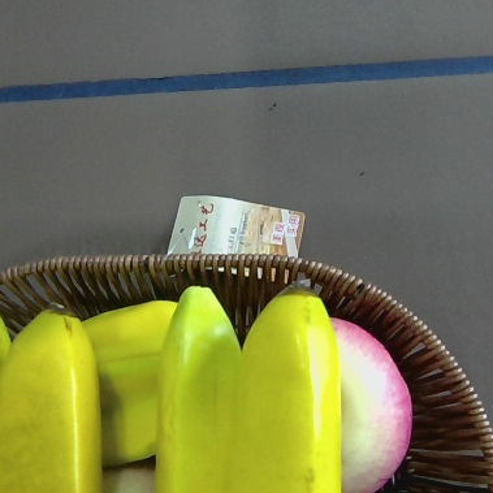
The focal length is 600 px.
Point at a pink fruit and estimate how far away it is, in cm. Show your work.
Location: (376, 405)
Edges: (370, 334), (379, 488)
Apparent size = sqrt((379 - 370)^2 + (488 - 334)^2) = 154 px
True size ≈ 6.4 cm
Distance = focal length * true size / apparent size = 600 * 6.4 / 154 = 24.9 cm
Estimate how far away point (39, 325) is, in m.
0.241
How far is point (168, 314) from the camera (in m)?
0.282
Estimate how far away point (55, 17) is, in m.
0.370
